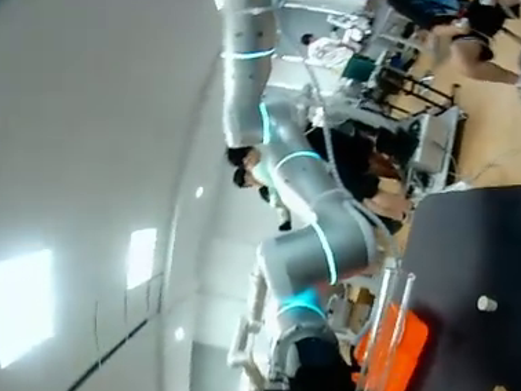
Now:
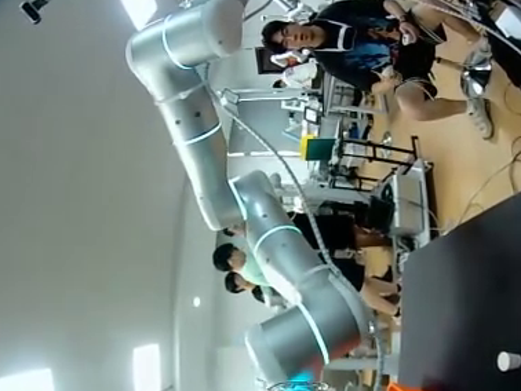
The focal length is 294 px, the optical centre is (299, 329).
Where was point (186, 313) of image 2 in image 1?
[187, 203]
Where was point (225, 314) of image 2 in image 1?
[225, 206]
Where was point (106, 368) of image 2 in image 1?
[104, 251]
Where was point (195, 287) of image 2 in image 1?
[200, 177]
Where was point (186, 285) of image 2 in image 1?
[192, 176]
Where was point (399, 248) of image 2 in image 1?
[412, 181]
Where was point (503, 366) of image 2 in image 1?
[481, 307]
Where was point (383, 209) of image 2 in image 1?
[407, 142]
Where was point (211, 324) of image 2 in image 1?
[210, 214]
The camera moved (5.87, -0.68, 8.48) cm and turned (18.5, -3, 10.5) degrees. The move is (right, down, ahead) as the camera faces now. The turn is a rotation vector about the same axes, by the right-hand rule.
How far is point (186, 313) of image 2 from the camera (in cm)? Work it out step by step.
Same point in image 1: (187, 203)
Lens distortion: too large to triangulate
Depth by eye ≈ 399.5 cm
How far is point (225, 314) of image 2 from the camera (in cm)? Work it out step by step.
Same point in image 1: (225, 206)
Lens distortion: too large to triangulate
Depth by eye ≈ 527.8 cm
